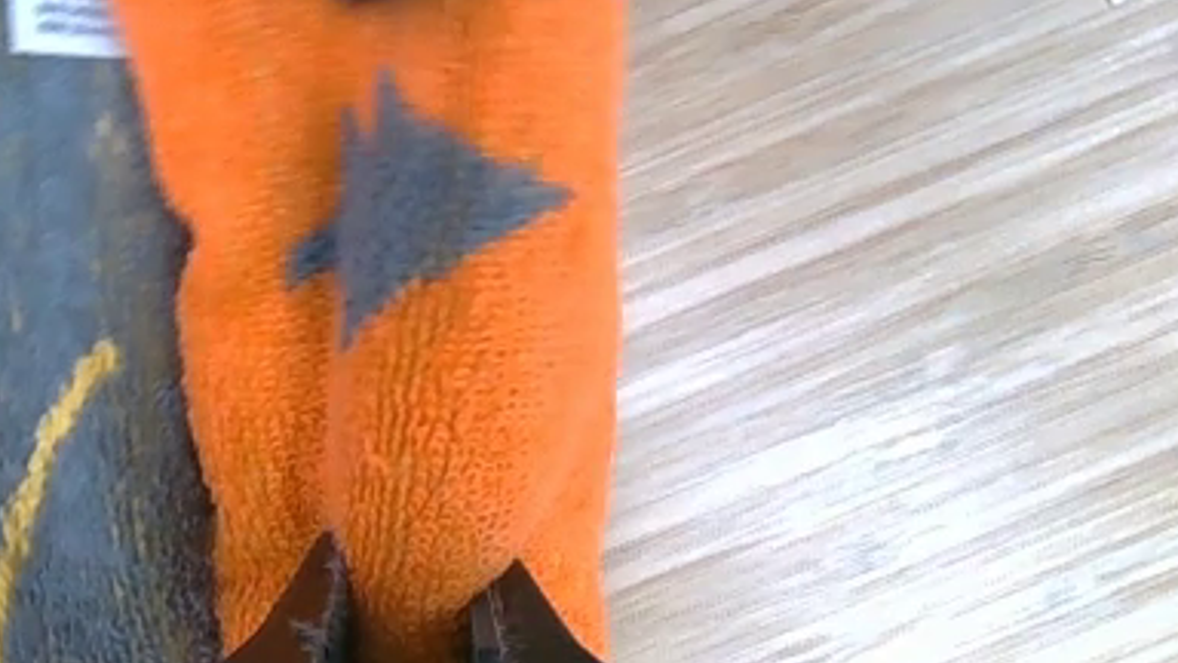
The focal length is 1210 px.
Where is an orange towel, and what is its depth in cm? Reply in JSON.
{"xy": [388, 173], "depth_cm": 12.8}
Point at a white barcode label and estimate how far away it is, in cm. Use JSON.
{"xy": [59, 13], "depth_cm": 14.8}
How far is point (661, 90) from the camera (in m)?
0.17
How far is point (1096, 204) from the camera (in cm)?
17.1
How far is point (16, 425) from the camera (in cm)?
14.9
